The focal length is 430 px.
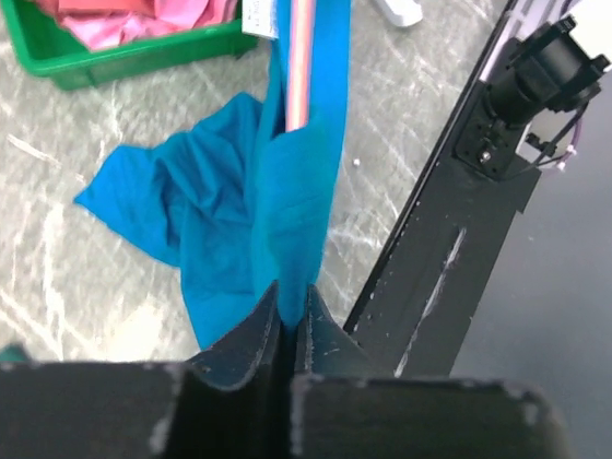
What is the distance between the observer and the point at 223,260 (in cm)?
41.9

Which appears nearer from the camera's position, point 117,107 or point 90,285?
point 90,285

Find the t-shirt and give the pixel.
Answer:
(294, 227)

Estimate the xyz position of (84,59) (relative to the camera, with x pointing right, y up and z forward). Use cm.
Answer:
(-20.4, 15.6, 39.9)

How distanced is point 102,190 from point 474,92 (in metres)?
0.449

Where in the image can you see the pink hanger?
(299,53)

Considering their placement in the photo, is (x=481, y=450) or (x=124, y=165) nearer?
(x=481, y=450)

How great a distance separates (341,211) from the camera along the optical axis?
477mm

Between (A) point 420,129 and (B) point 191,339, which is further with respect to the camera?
(A) point 420,129

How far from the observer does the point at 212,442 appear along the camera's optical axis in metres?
0.047

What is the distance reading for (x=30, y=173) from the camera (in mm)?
430

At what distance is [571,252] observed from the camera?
0.513m

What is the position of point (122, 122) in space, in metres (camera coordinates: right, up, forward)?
(-0.193, 0.112, 0.457)

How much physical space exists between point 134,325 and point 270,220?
1.209 feet

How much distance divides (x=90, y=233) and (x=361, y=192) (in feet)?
0.941

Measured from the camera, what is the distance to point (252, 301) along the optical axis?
0.424 m

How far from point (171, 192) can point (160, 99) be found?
0.123 metres

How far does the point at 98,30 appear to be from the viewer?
0.424 metres

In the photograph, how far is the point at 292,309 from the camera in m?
0.112
